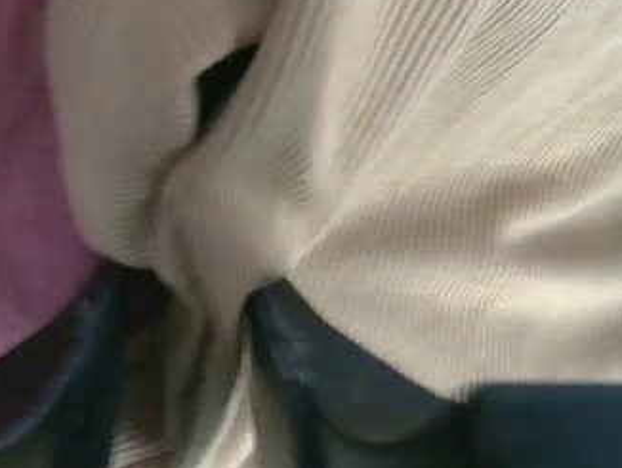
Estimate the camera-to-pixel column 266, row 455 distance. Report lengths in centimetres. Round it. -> about 10 cm
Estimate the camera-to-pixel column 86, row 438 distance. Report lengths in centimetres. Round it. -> about 8 cm
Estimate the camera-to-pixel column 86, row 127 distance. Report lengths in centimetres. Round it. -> about 10 cm
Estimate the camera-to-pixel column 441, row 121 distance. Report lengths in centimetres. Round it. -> about 12 cm
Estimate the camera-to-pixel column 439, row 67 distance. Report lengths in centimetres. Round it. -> about 11 cm
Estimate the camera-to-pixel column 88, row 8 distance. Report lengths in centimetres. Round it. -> about 10 cm
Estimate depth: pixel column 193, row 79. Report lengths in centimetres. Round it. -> about 9 cm
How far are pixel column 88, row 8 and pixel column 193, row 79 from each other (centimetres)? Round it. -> about 2 cm
